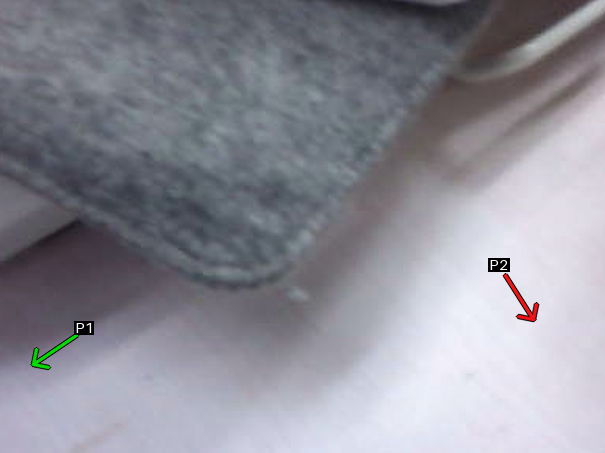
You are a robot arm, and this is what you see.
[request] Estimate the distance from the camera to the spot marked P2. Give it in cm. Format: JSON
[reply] {"estimate_cm": 18.9}
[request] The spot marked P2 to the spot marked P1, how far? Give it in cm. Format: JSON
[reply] {"estimate_cm": 12.9}
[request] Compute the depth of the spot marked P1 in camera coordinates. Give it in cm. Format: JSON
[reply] {"estimate_cm": 18.2}
